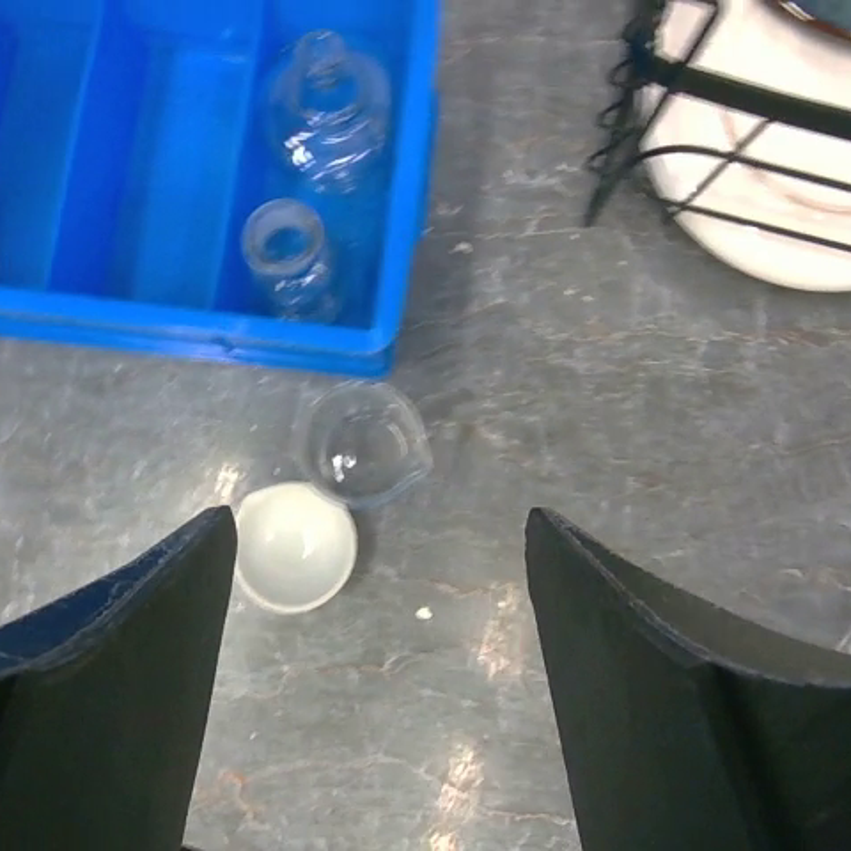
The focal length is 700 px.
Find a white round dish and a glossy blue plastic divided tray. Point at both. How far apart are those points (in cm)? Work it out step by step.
White round dish: at (295, 562), depth ~ 35.8 cm
Glossy blue plastic divided tray: at (62, 238), depth ~ 34.2 cm
Offset across the image ~ 19.9 cm
Depth offset = 35.8 - 34.2 = 1.6 cm
Total distance = sqrt(offset across the image**2 + depth offset**2) = sqrt(19.9**2 + 1.6**2) = 20.0 cm
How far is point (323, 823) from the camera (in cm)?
35.5
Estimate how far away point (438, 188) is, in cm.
39.8
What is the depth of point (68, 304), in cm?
30.7
